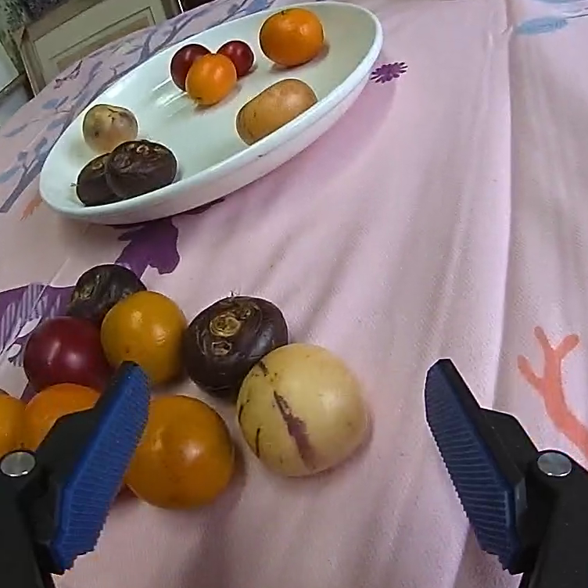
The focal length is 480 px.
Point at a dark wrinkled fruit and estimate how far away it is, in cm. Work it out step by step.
Pixel: (231, 333)
Opposite edges: (191, 378), (269, 301)
Apparent span = sqrt((269 - 191)**2 + (378 - 301)**2) = 110 px
Real span ~ 4.0 cm
Distance from the camera = focal length * real span / apparent span = 480 * 4.0 / 110 = 17.5 cm
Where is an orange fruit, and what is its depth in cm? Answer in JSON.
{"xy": [184, 457], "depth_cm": 12.9}
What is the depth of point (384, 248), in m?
0.194
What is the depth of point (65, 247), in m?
0.296
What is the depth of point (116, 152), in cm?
26.9
